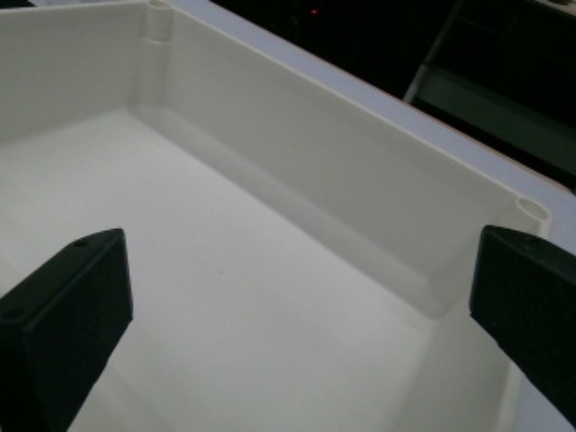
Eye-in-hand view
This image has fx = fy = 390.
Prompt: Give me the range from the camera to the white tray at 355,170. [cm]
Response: 25.6 cm

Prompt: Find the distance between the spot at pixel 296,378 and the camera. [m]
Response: 0.188 m

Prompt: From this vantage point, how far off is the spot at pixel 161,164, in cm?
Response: 27.4 cm

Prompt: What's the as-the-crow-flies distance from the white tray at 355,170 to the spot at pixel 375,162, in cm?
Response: 1.5 cm

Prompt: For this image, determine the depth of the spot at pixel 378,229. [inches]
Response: 10.4 in

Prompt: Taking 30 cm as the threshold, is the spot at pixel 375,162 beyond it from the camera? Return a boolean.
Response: False

